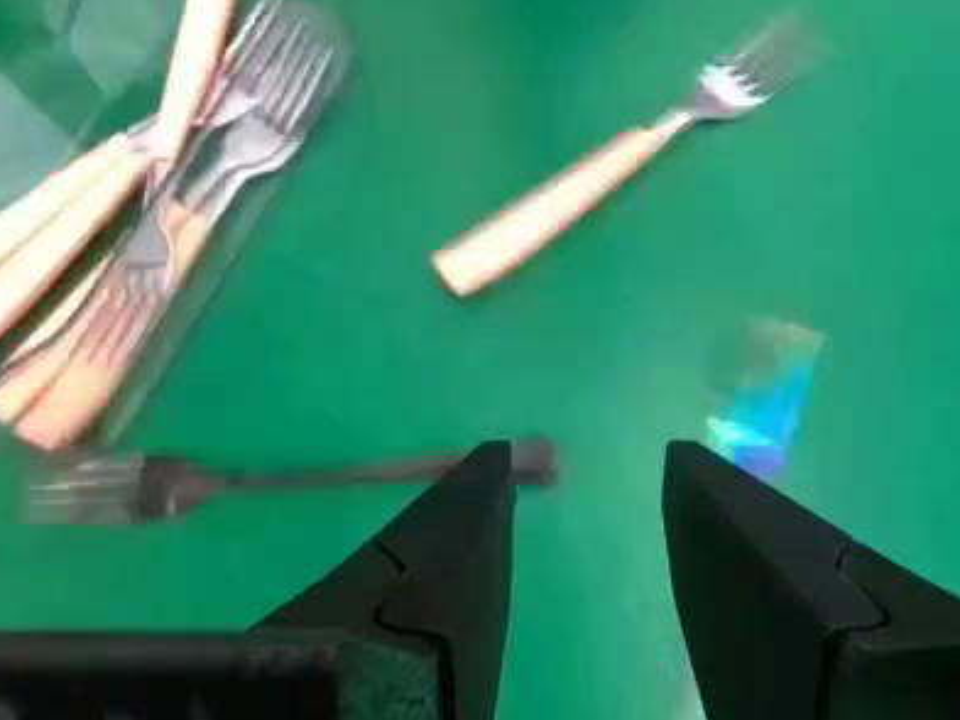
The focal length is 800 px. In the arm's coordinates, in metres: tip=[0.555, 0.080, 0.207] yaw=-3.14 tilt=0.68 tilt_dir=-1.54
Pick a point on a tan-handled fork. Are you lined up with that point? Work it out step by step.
Tan-handled fork: at (740, 82)
Spot straight below the gripper: (543, 561)
Error right in the image: about 0.090 m
Error up in the image: about 0.209 m
Image right, in the arm's axes = (cos(yaw), sin(yaw)) = (cos(-3.14), sin(-3.14)) = (-1.000, -0.002)
Image up, in the arm's axes = (-sin(yaw), cos(yaw)) = (0.002, -1.000)
Move = error right * image right + error up * image up = 0.090 * (-1.000, -0.002) + 0.209 * (0.002, -1.000) = (-0.090, -0.209) m
New position = tip + move = (0.555, 0.080) + (-0.090, -0.209) = (0.465, -0.129) m
Length of the move = sqrt((-0.090)^2 + (-0.209)^2) = 0.228 m
Lined up (within 0.02 m)? 0.228 >= 0.02, so no
